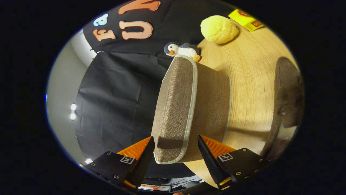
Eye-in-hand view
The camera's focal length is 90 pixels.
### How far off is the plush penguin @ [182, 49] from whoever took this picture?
About 399 mm.

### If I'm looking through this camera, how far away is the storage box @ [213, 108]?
About 184 mm.

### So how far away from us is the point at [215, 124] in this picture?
About 183 mm.

